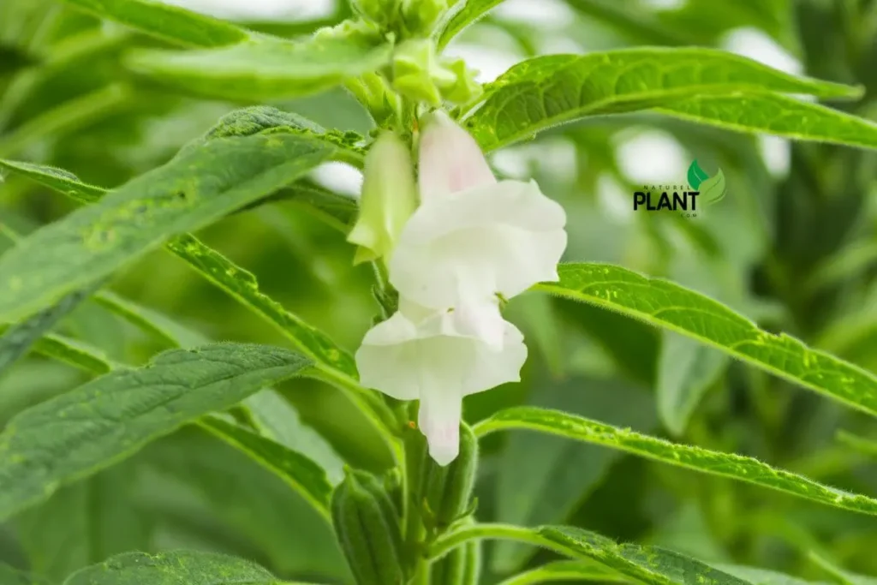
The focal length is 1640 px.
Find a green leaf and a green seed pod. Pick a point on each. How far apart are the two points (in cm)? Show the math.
Green leaf: at (627, 89), depth ≈ 27.3 cm
Green seed pod: at (451, 482), depth ≈ 30.4 cm
Offset in the image plane ≈ 7.5 cm
Depth offset = 30.4 - 27.3 = 3.1 cm
Total distance = √(offset in the image plane² + depth offset²) = √(7.5² + 3.1²) = 8.1 cm
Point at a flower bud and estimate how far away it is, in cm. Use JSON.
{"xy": [384, 198], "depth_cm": 27.1}
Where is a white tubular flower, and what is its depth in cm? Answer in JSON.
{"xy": [473, 227], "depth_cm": 26.8}
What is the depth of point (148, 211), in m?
0.247
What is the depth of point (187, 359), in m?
0.277
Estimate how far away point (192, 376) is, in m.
0.272
